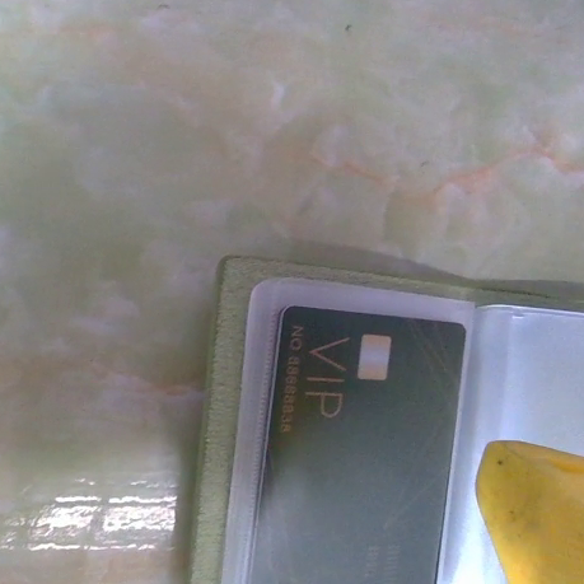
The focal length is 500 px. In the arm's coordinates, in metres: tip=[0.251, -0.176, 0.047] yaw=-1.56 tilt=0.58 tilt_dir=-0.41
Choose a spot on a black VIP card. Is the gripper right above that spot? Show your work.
Black VIP card: pixel (369, 457)
Where the gripper would land: (205, 408)
Error right in the image ≈ 0.041 m
Error up in the image ≈ -0.013 m
Image right, in the arm's axes = (cos(yaw), sin(yaw)) = (cos(-1.56), sin(-1.56)) = (0.011, -1.000)
Image up, in the arm's axes = (-sin(yaw), cos(yaw)) = (1.000, 0.011)
Move = error right · image right + error up · image up = 0.041 · (0.011, -1.000) + (-0.013) · (1.000, 0.011) = (-0.013, -0.041) m
New position = tip + move = (0.251, -0.176) + (-0.013, -0.041) = (0.238, -0.217) m
Length of the move = √((-0.013)² + (-0.041)²) = 0.043 m
Lined up (within 0.02 m)? 0.043 ≥ 0.02, so no
